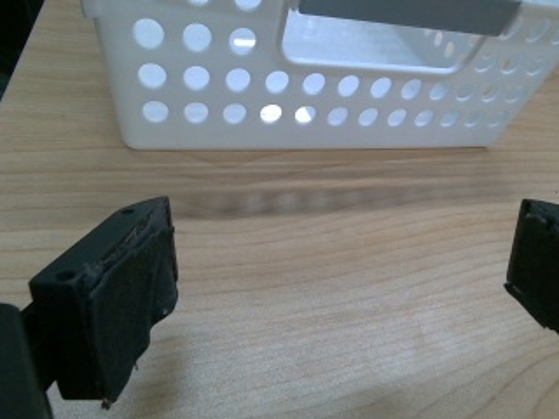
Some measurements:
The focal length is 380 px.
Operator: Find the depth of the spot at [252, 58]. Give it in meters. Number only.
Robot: 0.142
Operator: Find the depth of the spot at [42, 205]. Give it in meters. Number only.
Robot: 0.142
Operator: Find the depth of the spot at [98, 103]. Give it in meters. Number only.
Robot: 0.184
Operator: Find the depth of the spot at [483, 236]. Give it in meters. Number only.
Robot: 0.163
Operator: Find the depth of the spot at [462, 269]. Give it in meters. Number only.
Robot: 0.149
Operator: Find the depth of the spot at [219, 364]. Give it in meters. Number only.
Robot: 0.114
